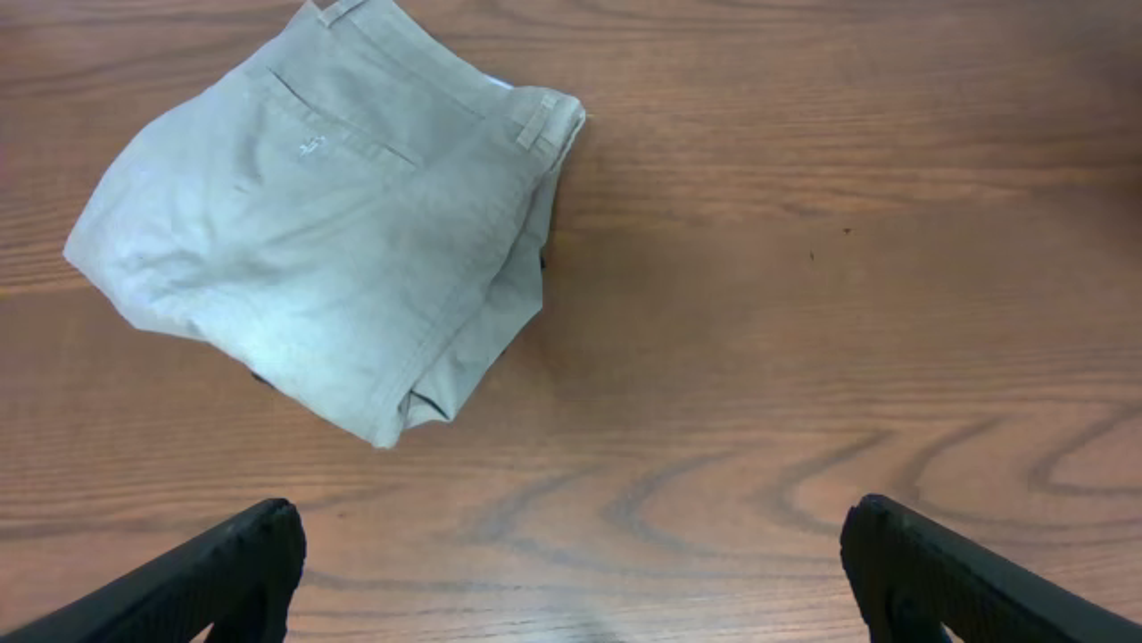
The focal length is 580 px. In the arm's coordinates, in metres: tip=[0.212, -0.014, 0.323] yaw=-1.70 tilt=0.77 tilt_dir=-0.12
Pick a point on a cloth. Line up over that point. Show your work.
Cloth: pixel (311, 231)
Where the gripper would land: (574, 512)
Offset right in the image ≈ -0.157 m
Offset up in the image ≈ 0.157 m
Image right, in the arm's axes = (cos(yaw), sin(yaw)) = (cos(-1.70), sin(-1.70)) = (-0.129, -0.992)
Image up, in the arm's axes = (-sin(yaw), cos(yaw)) = (0.992, -0.129)
Move = offset right × image right + offset up × image up = -0.157 × (-0.129, -0.992) + 0.157 × (0.992, -0.129) = (0.176, 0.135) m
New position = tip + move = (0.212, -0.014) + (0.176, 0.135) = (0.388, 0.121) m
Length of the move = √(0.176² + 0.135²) = 0.222 m
Already lined up (within 0.02 m)? 0.222 ≥ 0.02, so no
